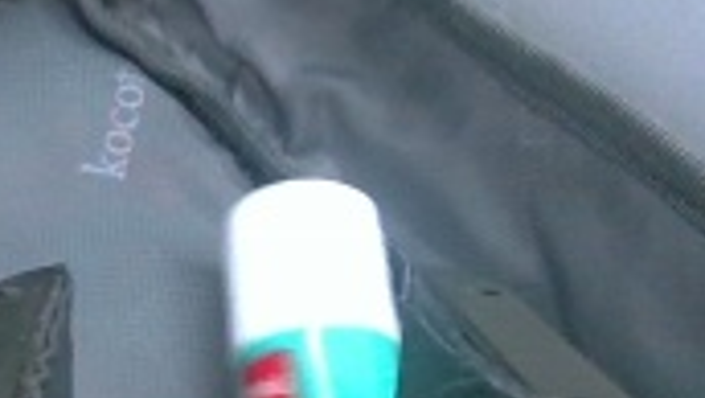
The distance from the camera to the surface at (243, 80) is 18.1 cm.
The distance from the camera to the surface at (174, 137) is 17.3 cm.
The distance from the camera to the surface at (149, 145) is 17.0 cm.
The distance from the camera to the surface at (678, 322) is 14.6 cm.
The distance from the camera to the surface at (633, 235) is 15.1 cm.
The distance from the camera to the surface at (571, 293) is 15.6 cm.
